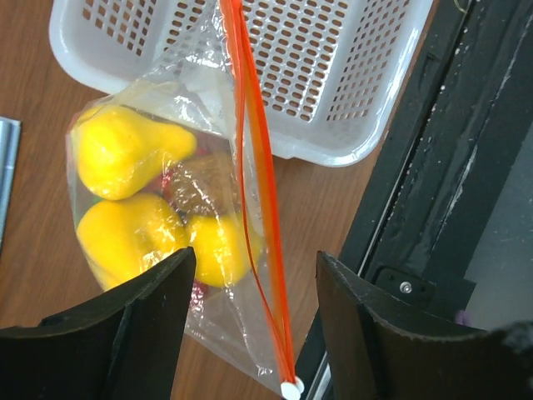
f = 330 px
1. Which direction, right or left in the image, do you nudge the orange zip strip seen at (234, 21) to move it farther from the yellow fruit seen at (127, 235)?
right
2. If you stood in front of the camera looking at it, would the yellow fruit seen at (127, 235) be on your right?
yes
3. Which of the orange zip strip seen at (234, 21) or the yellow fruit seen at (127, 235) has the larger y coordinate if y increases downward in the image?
the yellow fruit
